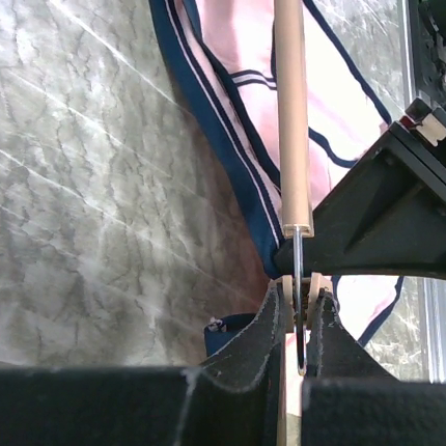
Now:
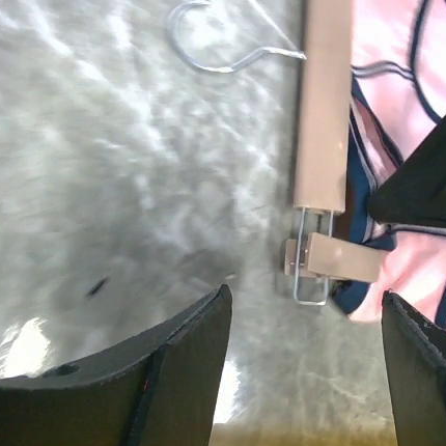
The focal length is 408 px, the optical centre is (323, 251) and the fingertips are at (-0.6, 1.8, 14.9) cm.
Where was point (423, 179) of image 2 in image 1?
[337, 227]
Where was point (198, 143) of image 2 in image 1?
[14, 211]
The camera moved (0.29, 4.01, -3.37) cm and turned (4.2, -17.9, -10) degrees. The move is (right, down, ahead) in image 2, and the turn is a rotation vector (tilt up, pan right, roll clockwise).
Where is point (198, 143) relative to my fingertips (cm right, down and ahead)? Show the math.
Match in image 1: (14, 211)
Lens distortion: small
With the camera's turn undone = (14, 211) rotated by (-4.2, 17.9, 10) degrees = (188, 210)
Shift in y = 210 - 143 = 67 px
Pixels from centre = 210 - 251 = -41 px
Depth = (focal length * move down - pixels from centre * move ahead) / shift = (408 * 4.01 - (-41) * (-3.37)) / 67 = (1636.08 - 138.17) / 67 = 1497.91 / 67 = 22.4 cm
Right of the camera = (x - centre x) * depth / focal length = (198 - 323) * 22.4 / 408 = -6.9 cm
Down from the camera = (y - centre y) * depth / focal length = (143 - 251) * 22.4 / 408 = -5.9 cm
Offset = (right, down, depth) - fingertips = (-6.9, -5.9, 22.4) - (-0.6, 1.8, 14.9) = (-6.3, -7.7, 7.5) cm
If I closed now, would that point be between the fingertips? no
